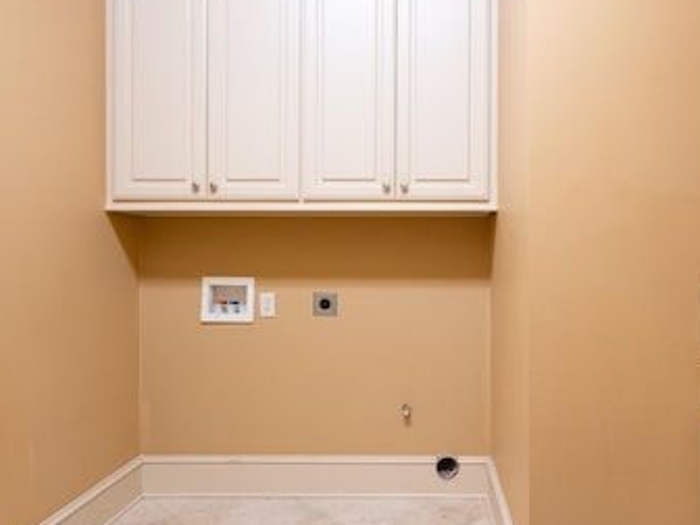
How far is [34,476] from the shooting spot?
226cm

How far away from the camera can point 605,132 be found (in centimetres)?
166

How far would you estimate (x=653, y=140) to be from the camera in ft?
5.37

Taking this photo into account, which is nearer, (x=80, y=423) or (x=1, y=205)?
(x=1, y=205)

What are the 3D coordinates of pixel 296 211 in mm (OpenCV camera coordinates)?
(-217, -225, 2644)

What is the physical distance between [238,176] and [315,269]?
0.60 m

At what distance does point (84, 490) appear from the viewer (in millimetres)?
2559

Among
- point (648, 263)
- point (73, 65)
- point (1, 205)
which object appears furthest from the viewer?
point (73, 65)

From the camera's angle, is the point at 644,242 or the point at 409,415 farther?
the point at 409,415

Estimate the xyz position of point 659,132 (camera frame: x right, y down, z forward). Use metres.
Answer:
(0.93, -0.39, 1.63)

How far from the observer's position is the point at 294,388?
2937mm

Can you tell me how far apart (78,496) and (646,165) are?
8.23 feet

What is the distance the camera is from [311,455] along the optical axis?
290 centimetres

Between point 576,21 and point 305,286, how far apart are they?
1.77 m

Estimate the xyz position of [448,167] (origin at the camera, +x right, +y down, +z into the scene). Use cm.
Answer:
(45, -42, 253)

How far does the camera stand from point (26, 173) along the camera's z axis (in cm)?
225

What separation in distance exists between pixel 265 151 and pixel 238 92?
28 centimetres

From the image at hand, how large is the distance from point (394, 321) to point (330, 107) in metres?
1.07

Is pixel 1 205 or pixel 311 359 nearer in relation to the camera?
pixel 1 205

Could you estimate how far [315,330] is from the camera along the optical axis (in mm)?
2938

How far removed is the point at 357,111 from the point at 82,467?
74.9 inches

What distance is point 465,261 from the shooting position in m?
2.84

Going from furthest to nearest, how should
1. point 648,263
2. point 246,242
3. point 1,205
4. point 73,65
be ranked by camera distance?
point 246,242
point 73,65
point 1,205
point 648,263
